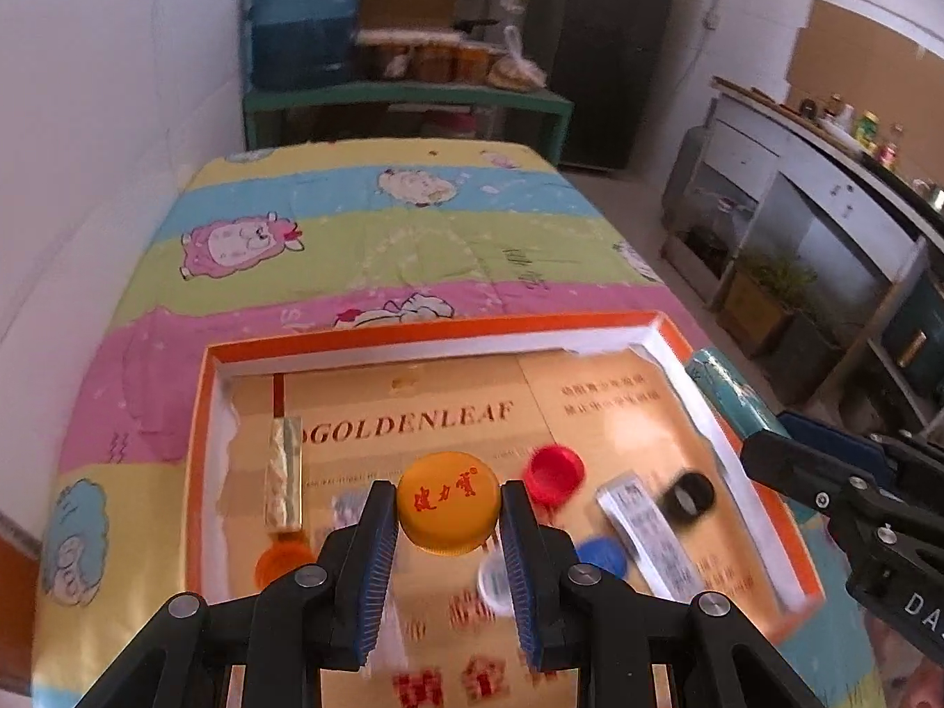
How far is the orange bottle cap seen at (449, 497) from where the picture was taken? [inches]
4.5
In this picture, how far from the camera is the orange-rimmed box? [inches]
10.9
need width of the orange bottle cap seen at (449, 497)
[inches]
1.1
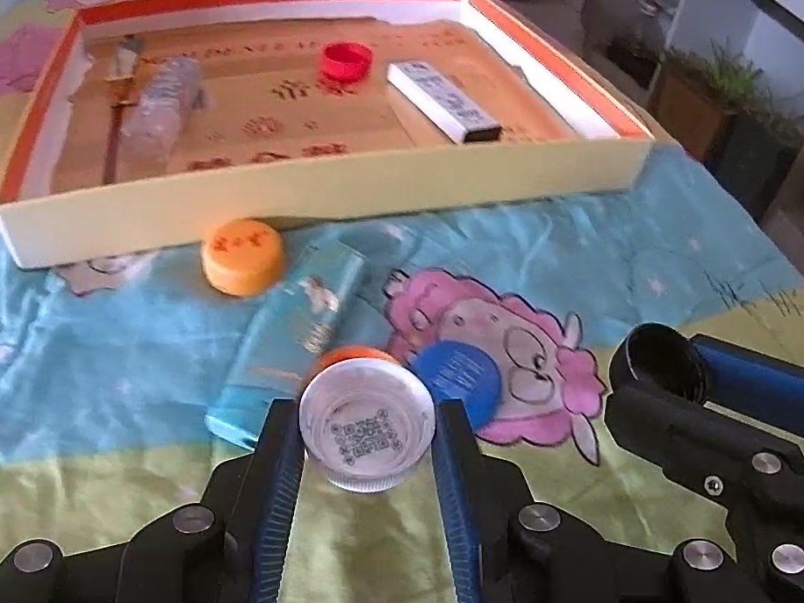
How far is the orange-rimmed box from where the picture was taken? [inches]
6.9
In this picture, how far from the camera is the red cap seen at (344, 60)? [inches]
12.4
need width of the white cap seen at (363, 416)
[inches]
1.2
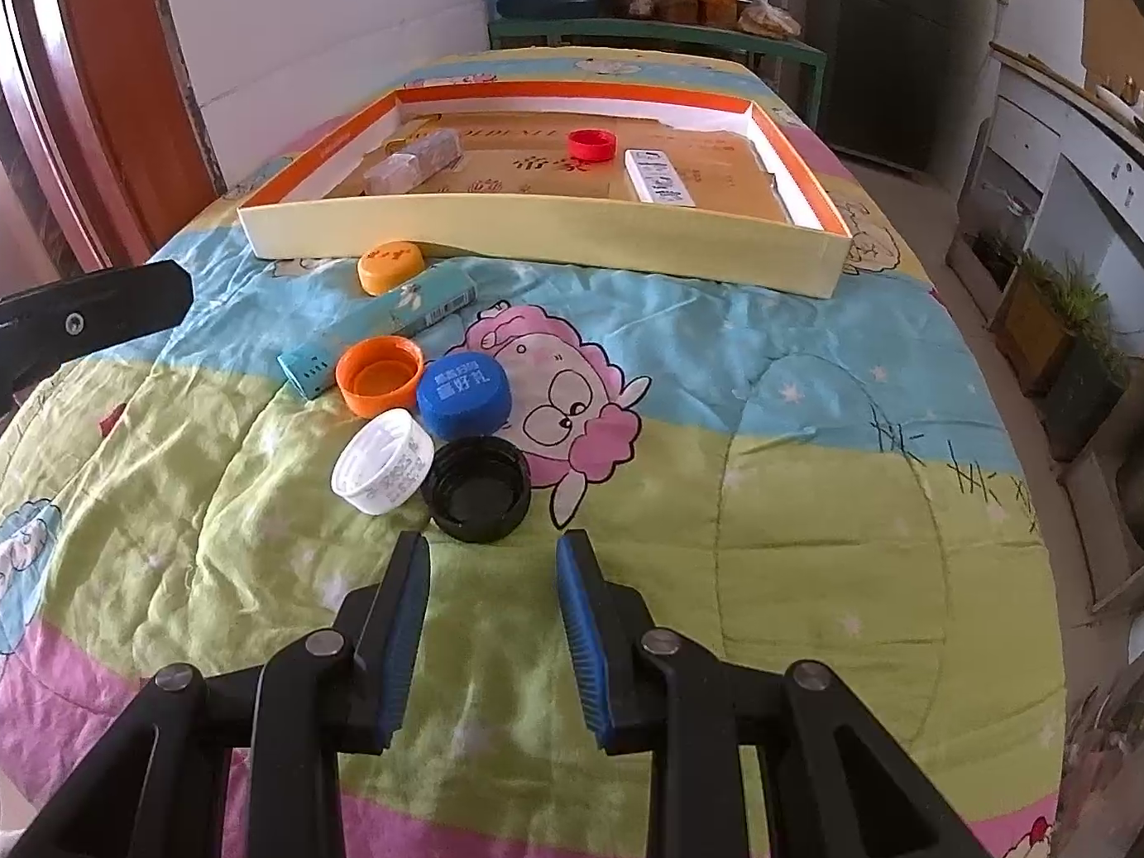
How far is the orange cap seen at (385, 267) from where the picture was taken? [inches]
8.3
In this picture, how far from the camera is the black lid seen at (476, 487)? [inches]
5.6
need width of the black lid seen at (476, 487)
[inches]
1.2
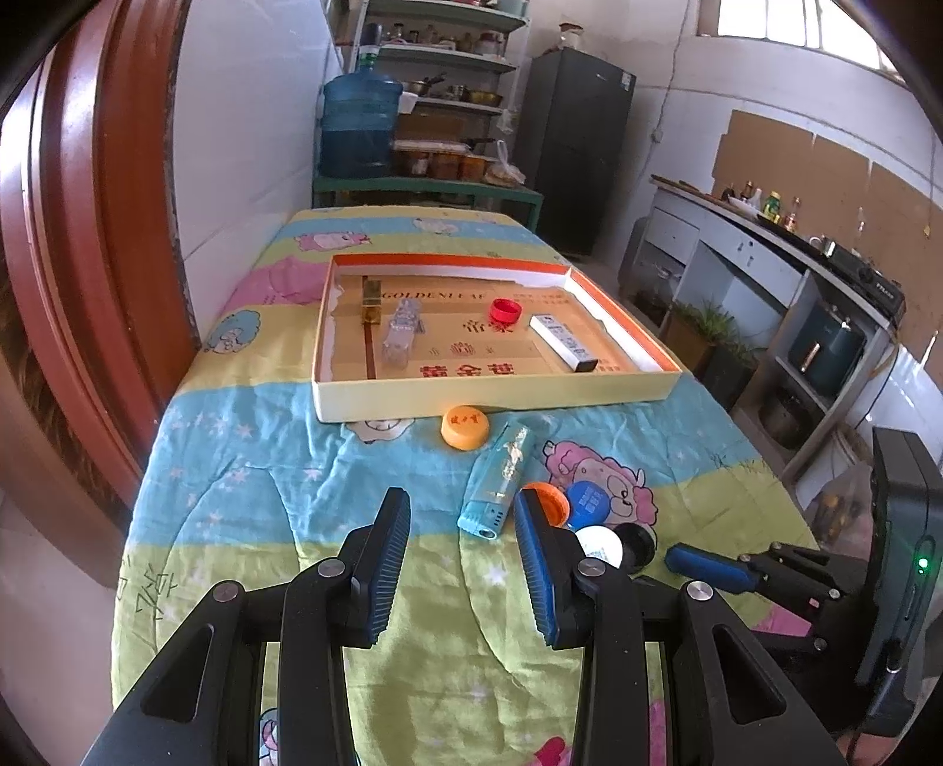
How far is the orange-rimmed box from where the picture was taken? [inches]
11.6
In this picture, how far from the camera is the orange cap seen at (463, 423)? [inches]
9.0
